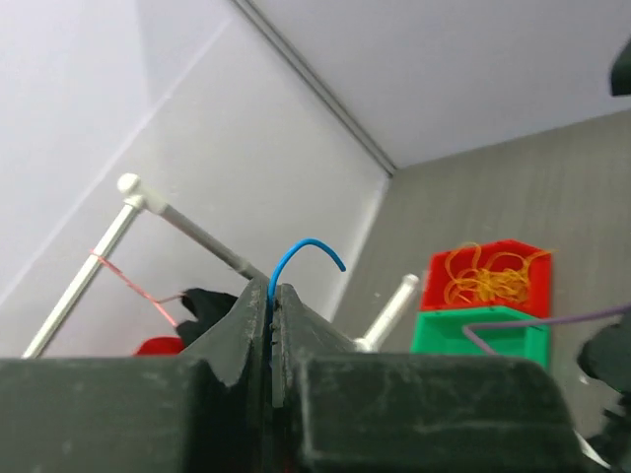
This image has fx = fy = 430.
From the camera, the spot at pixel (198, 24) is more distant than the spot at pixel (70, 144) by 0.182 m.
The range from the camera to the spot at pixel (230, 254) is 0.622 m.
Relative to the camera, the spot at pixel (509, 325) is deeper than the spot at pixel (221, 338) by 0.554 m.
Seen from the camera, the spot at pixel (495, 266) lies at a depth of 0.726 m.
